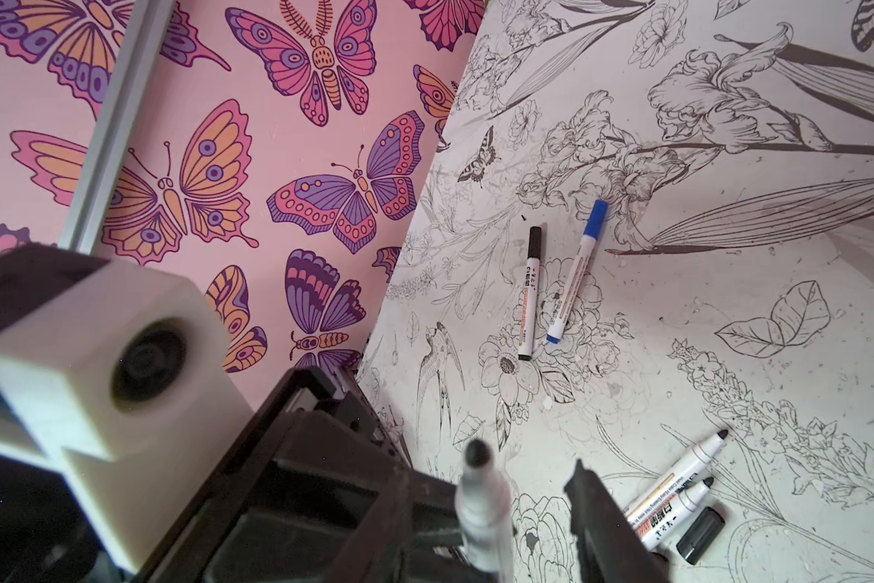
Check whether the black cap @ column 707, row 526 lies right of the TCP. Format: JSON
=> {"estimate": true}
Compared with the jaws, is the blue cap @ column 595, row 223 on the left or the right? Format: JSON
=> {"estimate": "right"}
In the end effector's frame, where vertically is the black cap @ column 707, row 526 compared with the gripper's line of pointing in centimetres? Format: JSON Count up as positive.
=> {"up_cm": -15.7}
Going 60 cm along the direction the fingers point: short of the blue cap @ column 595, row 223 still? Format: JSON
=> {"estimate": false}
